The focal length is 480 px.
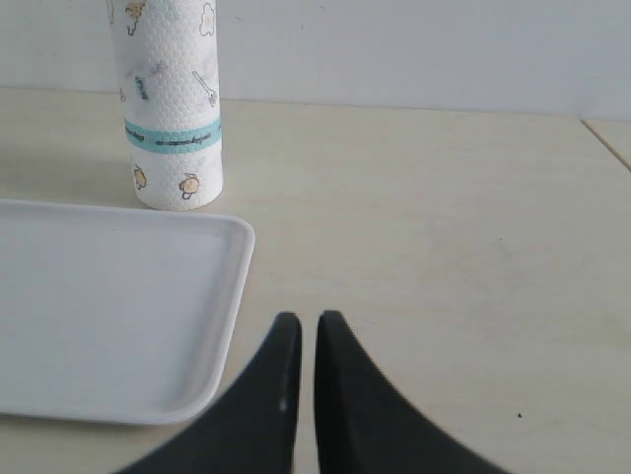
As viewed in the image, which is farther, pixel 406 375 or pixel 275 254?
pixel 275 254

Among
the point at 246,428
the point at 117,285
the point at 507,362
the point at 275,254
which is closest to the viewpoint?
the point at 246,428

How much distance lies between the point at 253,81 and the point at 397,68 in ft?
0.625

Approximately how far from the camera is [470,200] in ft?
1.587

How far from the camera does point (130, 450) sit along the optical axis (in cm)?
26.5

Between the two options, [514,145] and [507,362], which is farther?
[514,145]

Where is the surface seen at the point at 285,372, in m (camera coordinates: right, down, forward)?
(-0.005, 0.028, 0.087)

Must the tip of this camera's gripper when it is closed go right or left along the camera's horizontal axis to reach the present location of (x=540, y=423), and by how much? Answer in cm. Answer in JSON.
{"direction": "right", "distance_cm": 13.4}

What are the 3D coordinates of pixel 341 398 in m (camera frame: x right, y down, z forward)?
(0.004, 0.030, 0.079)

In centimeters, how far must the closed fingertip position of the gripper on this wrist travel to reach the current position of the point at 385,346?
22.3

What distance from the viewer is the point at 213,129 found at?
42.7 cm

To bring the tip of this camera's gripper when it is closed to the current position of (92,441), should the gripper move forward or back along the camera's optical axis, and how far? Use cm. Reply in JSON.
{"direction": "forward", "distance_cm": 14.8}

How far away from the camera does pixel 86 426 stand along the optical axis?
27.6 centimetres

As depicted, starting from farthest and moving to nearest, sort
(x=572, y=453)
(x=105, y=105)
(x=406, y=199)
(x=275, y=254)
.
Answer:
(x=105, y=105) > (x=406, y=199) > (x=275, y=254) > (x=572, y=453)

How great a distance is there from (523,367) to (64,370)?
292 mm

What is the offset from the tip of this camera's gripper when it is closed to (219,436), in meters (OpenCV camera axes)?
(-0.012, -0.002, -0.053)

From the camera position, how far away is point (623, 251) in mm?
428

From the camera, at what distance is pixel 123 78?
0.388 meters

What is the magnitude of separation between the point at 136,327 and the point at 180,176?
0.479 feet

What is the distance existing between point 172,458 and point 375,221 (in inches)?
15.59

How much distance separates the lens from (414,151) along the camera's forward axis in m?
0.566

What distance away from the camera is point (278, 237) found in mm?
424

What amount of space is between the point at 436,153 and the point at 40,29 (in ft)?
1.700

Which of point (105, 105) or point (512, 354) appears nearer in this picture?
point (512, 354)

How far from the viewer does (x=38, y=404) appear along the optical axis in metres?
0.282

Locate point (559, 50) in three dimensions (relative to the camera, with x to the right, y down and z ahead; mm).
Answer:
(306, -206, 612)

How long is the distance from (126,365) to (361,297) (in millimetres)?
168
